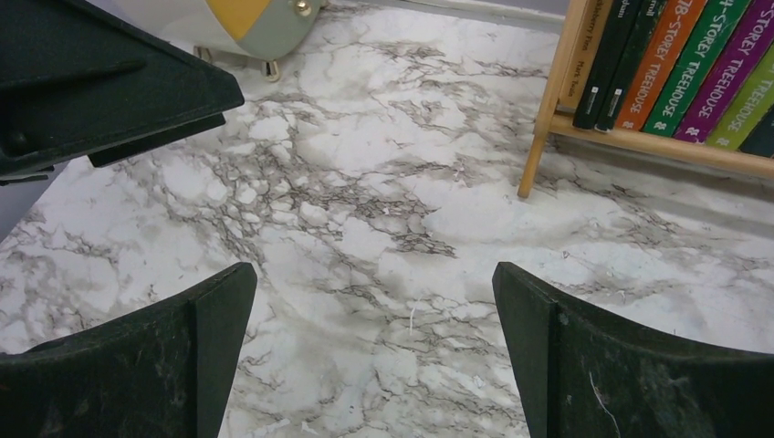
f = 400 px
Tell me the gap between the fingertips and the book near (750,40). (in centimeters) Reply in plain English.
Right now, the book near (750,40) is 31.3 cm from the gripper tips.
